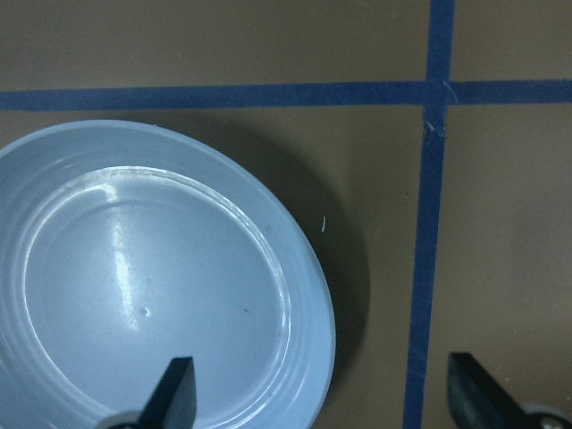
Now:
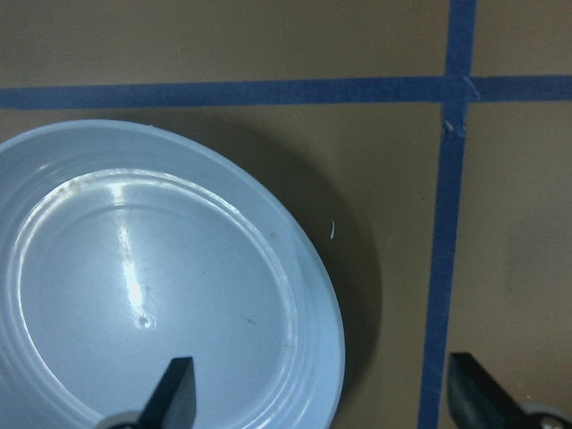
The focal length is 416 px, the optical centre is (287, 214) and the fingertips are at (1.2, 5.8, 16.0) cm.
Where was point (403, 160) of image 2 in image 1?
[388, 158]
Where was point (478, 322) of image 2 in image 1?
[460, 309]
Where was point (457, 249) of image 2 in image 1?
[439, 241]
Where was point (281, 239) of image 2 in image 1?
[276, 232]
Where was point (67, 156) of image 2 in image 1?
[73, 155]
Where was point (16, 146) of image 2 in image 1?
[23, 146]
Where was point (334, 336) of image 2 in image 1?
[326, 322]
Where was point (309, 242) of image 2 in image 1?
[303, 235]
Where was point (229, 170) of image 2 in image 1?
[228, 167]
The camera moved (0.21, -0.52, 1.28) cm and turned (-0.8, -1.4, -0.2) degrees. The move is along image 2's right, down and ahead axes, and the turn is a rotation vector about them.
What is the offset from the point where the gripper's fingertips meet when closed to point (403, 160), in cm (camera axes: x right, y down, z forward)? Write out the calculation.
Match in image 1: (388, 158)
Lens distortion: small
Without the rotation = (388, 158) rotated by (0.8, 1.4, 0.2) degrees = (399, 152)
Parallax in y = 152 - 160 = -8 px, too small to triangulate
Estimated depth ~ 17.7 cm
Right of the camera = (x - centre x) * depth / focal length = (403 - 287) * 17.7 / 416 = 4.9 cm
Down from the camera = (y - centre y) * depth / focal length = (160 - 214) * 17.7 / 416 = -2.3 cm
From the fingertips = (right, down, depth) - fingertips = (4.9, -2.3, 17.7) - (1.2, 5.8, 16.0) = (3.7, -8.1, 1.7) cm
Is that point where the fingertips would close? no
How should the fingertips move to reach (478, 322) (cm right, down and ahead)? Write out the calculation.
Match in image 1: (460, 309)
Lens distortion: small
Without the rotation = (460, 309) rotated by (0.8, 1.4, 0.2) degrees = (471, 304)
Parallax in y = 304 - 322 = -18 px
Pixels from centre = 304 - 214 = 90 px
Depth = (focal length * move down - pixels from centre * move ahead) / parallax = (416 * (-0.52) - 90 * 1.28) / (-18) = (-216.32 - 115.2) / (-18) = -331.52 / (-18) = 18.4 cm
Right of the camera = (x - centre x) * depth / focal length = (478 - 287) * 18.4 / 416 = 8.4 cm
Down from the camera = (y - centre y) * depth / focal length = (322 - 214) * 18.4 / 416 = 4.8 cm
From the fingertips = (right, down, depth) - fingertips = (8.4, 4.8, 18.4) - (1.2, 5.8, 16.0) = (7.2, -1.0, 2.4) cm
Is that point where the fingertips would close? no
